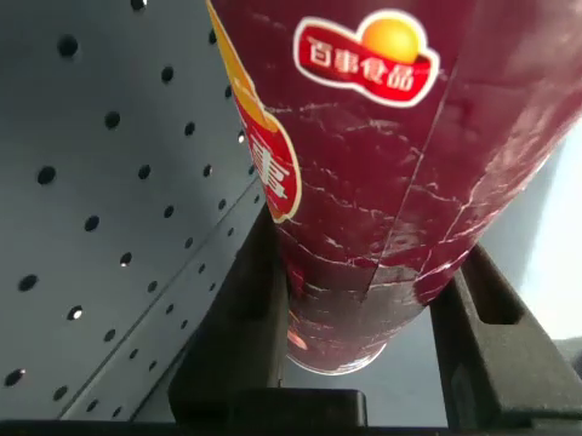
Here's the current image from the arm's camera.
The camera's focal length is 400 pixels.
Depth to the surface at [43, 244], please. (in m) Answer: 0.132
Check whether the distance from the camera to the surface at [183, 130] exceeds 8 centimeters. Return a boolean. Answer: true
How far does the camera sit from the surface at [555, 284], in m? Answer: 0.240
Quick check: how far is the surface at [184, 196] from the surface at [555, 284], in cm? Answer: 22.7
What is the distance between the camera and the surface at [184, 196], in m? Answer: 0.183
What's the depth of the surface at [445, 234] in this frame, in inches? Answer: 2.6
